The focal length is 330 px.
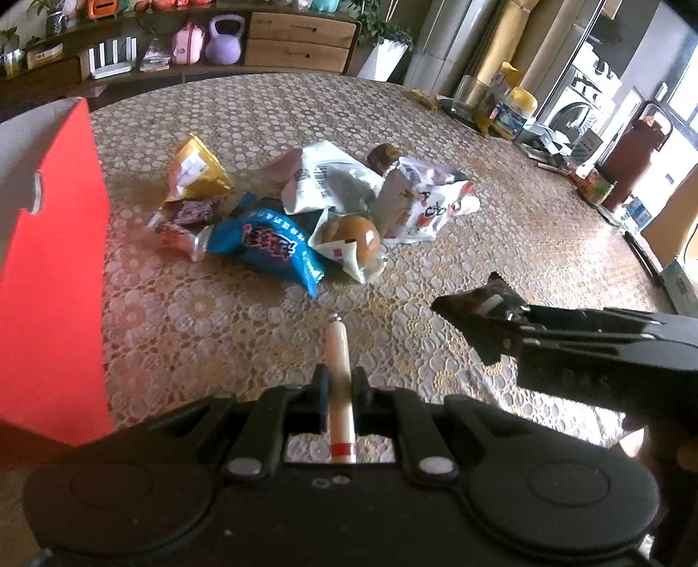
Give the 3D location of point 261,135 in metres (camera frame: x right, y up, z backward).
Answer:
(-0.090, 0.180, -0.322)

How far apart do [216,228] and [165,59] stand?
1.53 m

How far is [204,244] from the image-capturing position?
204 mm

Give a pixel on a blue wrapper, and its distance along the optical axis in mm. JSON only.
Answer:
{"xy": [271, 244], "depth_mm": 204}

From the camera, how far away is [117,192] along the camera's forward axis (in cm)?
23.2

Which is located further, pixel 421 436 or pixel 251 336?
pixel 251 336

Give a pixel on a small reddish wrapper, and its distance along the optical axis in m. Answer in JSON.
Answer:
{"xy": [177, 230], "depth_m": 0.202}

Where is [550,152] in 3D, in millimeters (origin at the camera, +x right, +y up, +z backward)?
(447, 310, -540)

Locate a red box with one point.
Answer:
(53, 271)

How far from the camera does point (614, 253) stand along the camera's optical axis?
1.411 feet

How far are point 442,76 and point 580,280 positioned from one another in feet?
5.11

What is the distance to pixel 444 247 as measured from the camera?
289 millimetres

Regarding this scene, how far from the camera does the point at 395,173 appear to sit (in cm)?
22.1

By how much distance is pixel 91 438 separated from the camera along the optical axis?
0.11 meters

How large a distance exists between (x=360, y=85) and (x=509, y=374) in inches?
20.35

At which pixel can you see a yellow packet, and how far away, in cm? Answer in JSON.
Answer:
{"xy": [196, 170], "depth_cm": 22.3}

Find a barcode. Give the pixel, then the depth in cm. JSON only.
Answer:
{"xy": [327, 179], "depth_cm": 23.4}

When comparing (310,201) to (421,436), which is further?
(310,201)

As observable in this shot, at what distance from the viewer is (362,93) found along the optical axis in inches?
18.16

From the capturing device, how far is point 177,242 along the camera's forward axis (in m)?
0.20

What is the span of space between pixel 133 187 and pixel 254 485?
11.32 inches

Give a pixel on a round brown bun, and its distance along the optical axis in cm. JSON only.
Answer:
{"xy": [354, 240], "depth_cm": 20.8}

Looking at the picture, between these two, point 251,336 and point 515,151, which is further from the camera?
point 515,151
